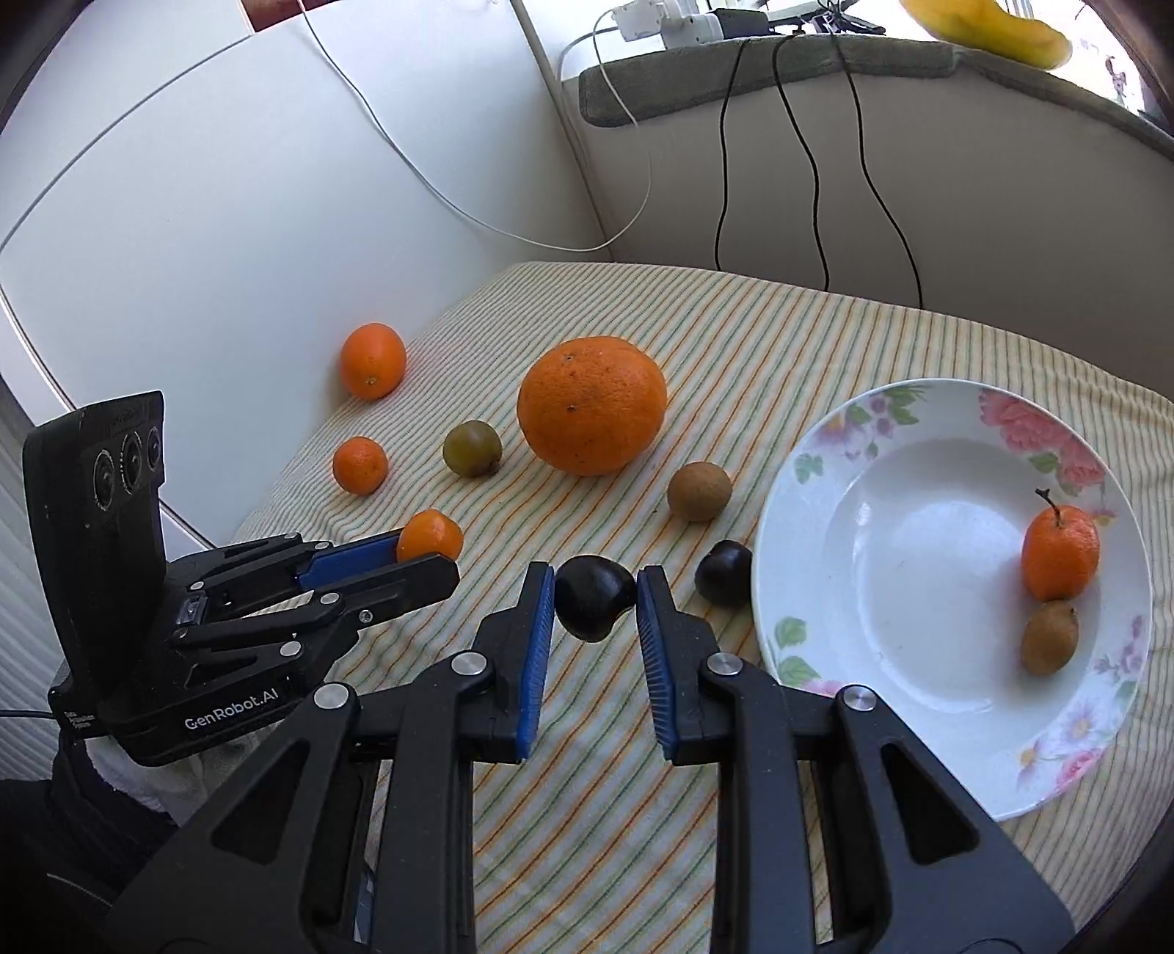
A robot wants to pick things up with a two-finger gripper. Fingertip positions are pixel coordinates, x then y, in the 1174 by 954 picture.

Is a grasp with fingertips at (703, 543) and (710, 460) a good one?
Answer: Yes

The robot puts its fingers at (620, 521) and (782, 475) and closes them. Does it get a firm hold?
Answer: No

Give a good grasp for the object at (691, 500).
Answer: [[635, 538], [766, 466]]

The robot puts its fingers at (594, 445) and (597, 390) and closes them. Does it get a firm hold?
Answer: No

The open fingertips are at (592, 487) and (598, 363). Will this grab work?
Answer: Yes

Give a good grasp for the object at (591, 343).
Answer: [[513, 452], [682, 382]]

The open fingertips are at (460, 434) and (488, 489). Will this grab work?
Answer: Yes

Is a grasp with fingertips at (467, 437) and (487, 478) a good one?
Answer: Yes

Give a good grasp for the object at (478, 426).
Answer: [[418, 486], [529, 413]]

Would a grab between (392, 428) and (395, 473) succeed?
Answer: No

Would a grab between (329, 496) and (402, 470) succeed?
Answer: Yes

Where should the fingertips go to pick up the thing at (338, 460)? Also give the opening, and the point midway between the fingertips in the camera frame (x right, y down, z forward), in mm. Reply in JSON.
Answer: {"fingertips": [[339, 499], [398, 456]], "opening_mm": 53, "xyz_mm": [-149, 10, 276]}

